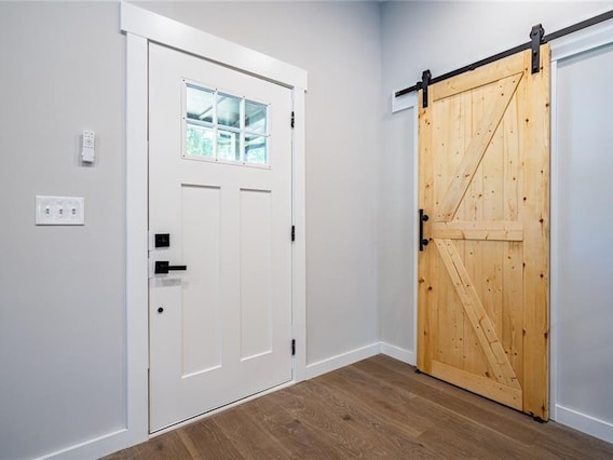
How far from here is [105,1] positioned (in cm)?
164

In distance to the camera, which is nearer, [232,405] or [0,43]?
[0,43]

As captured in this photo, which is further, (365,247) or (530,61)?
(365,247)

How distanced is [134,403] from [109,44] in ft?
6.09

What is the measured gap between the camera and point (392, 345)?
293 cm

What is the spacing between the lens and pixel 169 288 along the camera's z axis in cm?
186

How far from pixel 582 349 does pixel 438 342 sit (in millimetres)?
880

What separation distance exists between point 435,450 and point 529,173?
1.70 meters

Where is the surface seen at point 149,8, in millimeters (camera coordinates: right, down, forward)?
(-851, -1202, 1768)

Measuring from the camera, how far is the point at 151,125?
1785 millimetres

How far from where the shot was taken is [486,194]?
2256 mm

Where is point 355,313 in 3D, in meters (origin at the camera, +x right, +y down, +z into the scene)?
(0.43, 0.73, 2.85)

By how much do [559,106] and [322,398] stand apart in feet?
7.74

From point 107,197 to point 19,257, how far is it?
0.45 meters

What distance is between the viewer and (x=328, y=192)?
8.68ft

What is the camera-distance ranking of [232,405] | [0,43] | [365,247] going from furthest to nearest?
[365,247] → [232,405] → [0,43]

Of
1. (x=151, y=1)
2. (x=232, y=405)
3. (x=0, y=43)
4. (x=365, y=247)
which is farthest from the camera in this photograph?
(x=365, y=247)

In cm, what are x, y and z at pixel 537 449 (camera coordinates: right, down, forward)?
(120, 114, 170)

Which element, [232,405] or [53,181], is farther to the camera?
[232,405]

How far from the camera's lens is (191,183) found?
1.92 meters

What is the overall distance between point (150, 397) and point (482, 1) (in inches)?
131

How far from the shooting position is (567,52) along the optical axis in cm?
190

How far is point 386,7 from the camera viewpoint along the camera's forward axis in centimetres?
297
